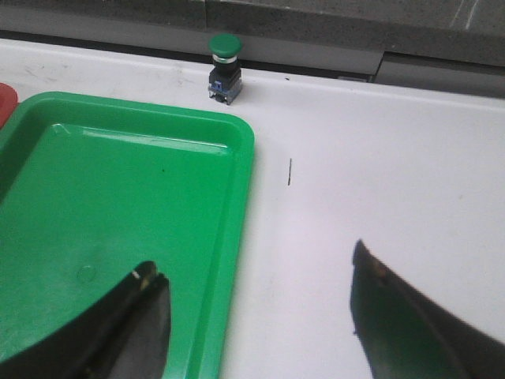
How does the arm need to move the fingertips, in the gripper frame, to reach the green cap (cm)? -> Left by 3.4 cm, up by 5.9 cm and forward by 36.7 cm
